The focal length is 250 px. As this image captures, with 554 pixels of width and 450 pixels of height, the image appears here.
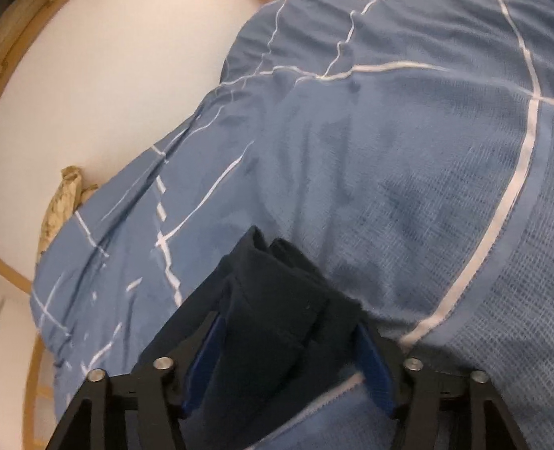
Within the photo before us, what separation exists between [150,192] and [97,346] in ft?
0.975

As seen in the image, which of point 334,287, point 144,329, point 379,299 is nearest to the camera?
point 379,299

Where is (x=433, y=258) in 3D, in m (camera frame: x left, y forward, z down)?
(-0.069, 0.092, 0.014)

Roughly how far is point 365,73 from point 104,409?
31.0 centimetres

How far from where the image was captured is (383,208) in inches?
4.92

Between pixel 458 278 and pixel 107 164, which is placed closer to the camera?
pixel 458 278

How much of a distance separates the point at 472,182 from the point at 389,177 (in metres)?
0.051

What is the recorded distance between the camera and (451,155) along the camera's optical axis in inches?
4.17

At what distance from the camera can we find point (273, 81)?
390mm

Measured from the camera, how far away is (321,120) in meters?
0.212

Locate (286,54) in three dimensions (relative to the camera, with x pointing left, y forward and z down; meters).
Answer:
(-0.016, 0.438, -0.367)

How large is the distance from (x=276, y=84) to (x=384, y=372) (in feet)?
1.402

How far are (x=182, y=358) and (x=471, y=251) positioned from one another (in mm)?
119

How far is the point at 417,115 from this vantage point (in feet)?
0.453

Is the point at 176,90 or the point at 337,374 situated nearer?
the point at 337,374

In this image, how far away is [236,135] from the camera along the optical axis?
1.152ft

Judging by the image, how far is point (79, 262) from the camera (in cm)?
55.6

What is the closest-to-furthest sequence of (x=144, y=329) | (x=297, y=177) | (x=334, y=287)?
(x=334, y=287) < (x=297, y=177) < (x=144, y=329)

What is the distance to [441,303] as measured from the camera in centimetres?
7.9

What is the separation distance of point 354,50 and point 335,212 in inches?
10.66

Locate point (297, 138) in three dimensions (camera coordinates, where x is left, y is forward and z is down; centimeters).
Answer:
(-1.9, 22.2, -8.2)

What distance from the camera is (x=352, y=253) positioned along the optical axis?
0.126 meters

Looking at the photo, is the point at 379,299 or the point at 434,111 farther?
the point at 434,111
